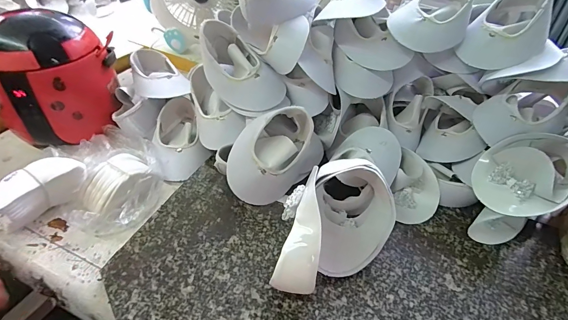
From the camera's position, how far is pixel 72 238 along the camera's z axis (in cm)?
47.9

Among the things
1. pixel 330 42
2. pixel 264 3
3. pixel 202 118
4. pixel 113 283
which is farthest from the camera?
pixel 202 118

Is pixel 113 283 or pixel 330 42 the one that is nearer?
pixel 113 283

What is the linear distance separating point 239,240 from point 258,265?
0.046 m

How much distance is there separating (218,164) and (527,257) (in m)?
0.477

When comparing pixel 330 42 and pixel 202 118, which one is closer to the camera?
pixel 330 42

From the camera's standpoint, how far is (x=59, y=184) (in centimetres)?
49.5

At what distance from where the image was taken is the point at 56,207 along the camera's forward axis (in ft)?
1.696

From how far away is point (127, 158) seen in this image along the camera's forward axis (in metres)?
0.543

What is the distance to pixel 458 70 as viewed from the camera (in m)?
0.498

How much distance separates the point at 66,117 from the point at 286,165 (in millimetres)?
372

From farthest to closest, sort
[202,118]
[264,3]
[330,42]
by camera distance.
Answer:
[202,118] > [330,42] > [264,3]

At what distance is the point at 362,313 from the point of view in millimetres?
392

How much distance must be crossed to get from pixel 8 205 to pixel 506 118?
702 mm

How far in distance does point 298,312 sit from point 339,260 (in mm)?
82

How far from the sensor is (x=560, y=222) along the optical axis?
47.8cm

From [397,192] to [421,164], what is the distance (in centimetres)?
6.1

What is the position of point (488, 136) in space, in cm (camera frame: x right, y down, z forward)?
(31.4, -3.7, 46.5)

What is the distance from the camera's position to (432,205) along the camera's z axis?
49.9cm

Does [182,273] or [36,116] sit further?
[36,116]

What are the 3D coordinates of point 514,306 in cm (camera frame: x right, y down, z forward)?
(29.8, 18.8, 39.7)

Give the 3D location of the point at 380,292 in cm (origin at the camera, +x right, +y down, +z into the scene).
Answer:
(12.6, 16.9, 41.0)

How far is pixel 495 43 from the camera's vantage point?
0.456m
